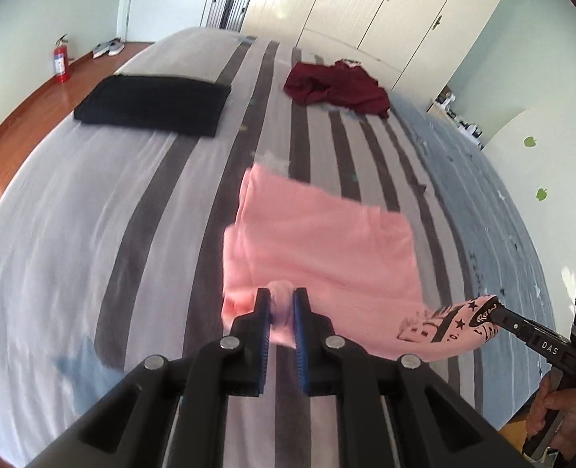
Compute the depth difference, pixel x=435, y=173 minus pixel x=178, y=135. (in inches) A rough figure will do.

about 11 in

Camera distance of pixel x=367, y=213? (in inches) A rough figure will do.

about 15 in

I'm wondering how far pixel x=289, y=233 is from pixel x=435, y=173. (in inches) A rough figure will do.

about 23 in

distance camera pixel x=289, y=233
(in inches) A rough figure will do.

about 13 in

Next: pixel x=293, y=120 or pixel x=260, y=23, which is closer to the camera?

pixel x=293, y=120

Tell me the distance from the viewpoint to pixel x=491, y=178. (in inches) A rough figure will do.

about 39 in

